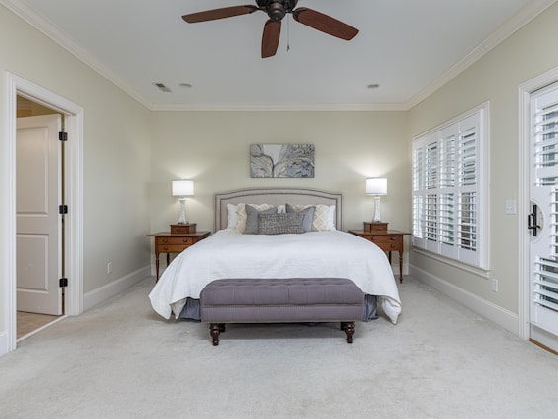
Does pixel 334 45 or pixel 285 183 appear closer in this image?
pixel 334 45

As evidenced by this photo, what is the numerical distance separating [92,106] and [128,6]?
1451mm

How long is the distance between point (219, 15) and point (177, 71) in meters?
1.96

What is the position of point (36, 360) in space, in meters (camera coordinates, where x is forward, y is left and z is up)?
(2.36, 1.82, -1.13)

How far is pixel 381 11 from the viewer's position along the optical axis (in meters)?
2.72

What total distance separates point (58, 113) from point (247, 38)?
2182 millimetres

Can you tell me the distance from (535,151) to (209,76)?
3562 millimetres

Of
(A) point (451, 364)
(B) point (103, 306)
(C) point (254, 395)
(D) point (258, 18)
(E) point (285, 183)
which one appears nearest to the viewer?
(C) point (254, 395)

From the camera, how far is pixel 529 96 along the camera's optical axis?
8.96 ft

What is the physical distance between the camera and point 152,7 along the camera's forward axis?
265 centimetres

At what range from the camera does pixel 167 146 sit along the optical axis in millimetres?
5286

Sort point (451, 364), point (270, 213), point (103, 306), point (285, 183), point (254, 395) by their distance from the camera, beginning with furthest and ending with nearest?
point (285, 183), point (270, 213), point (103, 306), point (451, 364), point (254, 395)

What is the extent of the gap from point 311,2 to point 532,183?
2.39m

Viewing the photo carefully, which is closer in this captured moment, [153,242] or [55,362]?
[55,362]

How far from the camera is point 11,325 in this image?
252 cm

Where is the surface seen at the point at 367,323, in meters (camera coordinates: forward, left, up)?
(3.12, -0.87, -1.12)

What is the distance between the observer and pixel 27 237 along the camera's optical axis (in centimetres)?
337

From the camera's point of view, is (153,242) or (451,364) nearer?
(451,364)

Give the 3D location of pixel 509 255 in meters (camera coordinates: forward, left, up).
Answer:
(2.96, -2.14, -0.43)

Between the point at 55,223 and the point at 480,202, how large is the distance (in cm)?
447

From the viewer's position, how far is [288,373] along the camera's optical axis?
2.18 meters

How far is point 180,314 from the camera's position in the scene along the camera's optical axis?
3117mm

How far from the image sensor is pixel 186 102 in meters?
5.12
